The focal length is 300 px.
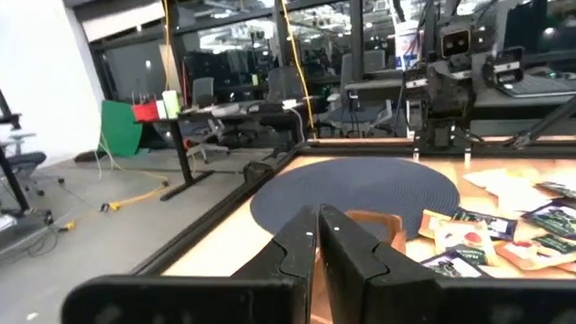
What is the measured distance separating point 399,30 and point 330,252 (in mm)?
1526

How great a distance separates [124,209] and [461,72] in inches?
119.68

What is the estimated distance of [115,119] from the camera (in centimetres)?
451.0

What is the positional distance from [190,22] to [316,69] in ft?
6.153

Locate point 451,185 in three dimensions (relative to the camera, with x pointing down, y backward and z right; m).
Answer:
(0.043, -0.537, 0.299)

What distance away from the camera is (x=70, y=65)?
168.86 inches

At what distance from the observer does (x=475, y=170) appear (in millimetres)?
591

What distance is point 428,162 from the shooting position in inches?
26.21

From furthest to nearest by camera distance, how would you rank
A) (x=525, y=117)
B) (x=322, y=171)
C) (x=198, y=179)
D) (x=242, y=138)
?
(x=242, y=138) > (x=198, y=179) > (x=525, y=117) > (x=322, y=171)

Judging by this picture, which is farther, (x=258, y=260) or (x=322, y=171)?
(x=322, y=171)

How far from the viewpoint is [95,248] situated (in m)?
2.187

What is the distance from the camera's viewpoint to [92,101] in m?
4.579

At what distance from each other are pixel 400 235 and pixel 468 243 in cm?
10.8

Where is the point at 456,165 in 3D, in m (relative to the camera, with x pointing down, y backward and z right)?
(0.007, -0.628, 0.361)

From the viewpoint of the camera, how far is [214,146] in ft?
13.866

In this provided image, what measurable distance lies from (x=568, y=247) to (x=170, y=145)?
491.9 centimetres

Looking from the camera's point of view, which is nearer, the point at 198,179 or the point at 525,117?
the point at 525,117

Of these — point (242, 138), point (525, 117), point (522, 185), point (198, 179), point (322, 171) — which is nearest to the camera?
point (522, 185)

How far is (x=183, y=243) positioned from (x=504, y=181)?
0.551m

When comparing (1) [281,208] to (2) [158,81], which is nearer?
(1) [281,208]

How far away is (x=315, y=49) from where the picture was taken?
3528 millimetres

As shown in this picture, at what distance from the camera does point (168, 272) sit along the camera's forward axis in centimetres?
40.6

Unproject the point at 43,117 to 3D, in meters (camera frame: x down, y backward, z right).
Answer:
(-0.606, -4.057, -3.343)
